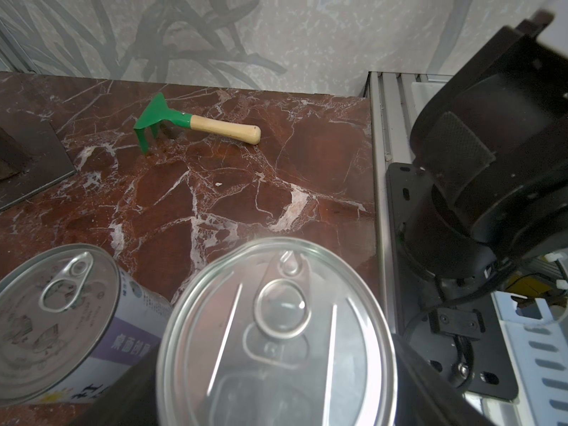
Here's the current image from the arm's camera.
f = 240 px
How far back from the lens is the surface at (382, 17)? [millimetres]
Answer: I'd estimate 359 millimetres.
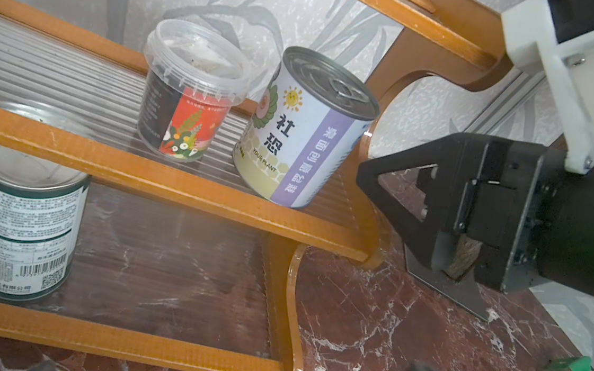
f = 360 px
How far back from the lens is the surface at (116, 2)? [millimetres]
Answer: I'd estimate 419 millimetres.
